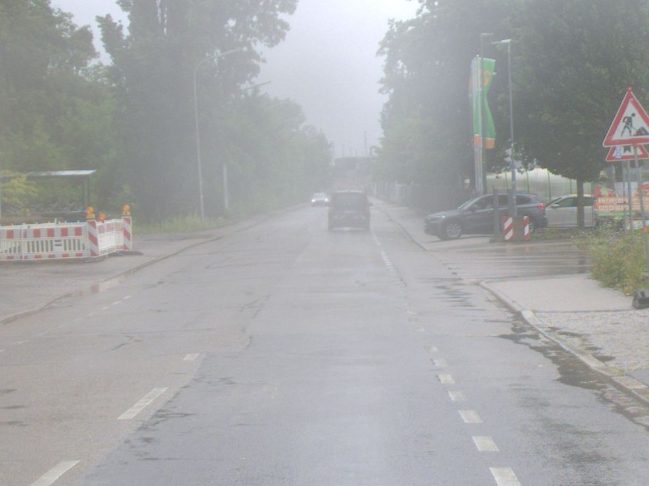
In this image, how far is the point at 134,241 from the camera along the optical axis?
6872 centimetres

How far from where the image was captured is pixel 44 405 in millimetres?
19465

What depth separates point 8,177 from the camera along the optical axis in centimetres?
7723

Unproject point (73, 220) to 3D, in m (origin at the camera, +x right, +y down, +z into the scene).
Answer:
(-7.91, -0.72, 71.40)

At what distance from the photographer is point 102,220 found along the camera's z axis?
234 ft

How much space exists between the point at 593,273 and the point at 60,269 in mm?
25004

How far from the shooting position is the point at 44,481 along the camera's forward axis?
13526 mm

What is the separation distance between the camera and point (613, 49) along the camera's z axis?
71279 mm

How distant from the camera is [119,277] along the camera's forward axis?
64.7m

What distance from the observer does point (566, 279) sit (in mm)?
42775

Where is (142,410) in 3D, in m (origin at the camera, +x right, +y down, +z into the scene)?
(-1.45, 1.33, 17.99)

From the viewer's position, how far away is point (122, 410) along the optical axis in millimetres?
18203

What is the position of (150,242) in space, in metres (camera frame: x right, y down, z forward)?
(-5.48, -0.03, 70.85)
